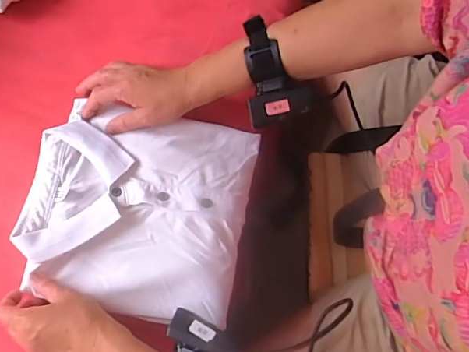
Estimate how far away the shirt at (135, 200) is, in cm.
50.9
